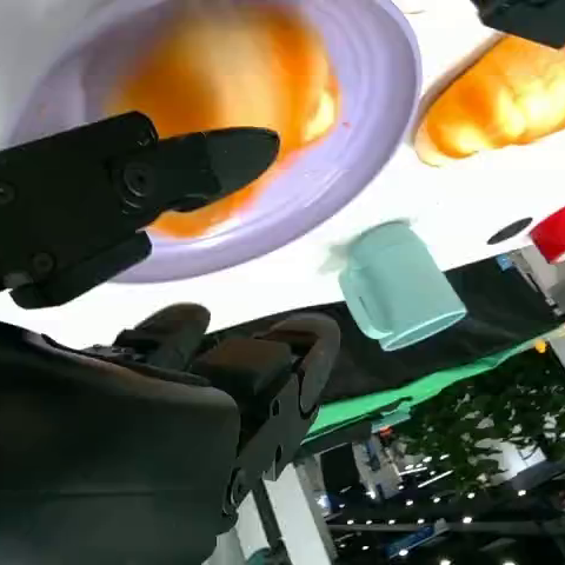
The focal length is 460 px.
Sliding the pale teal mug over to the lilac plate near (366,106) would move it in the image in this vertical direction: up.
Pushing the lilac plate near (366,106) to the pale teal mug moves it, in depth from the camera, farther
For it to be horizontally centred in the picture, the pale teal mug would have to travel to the left.
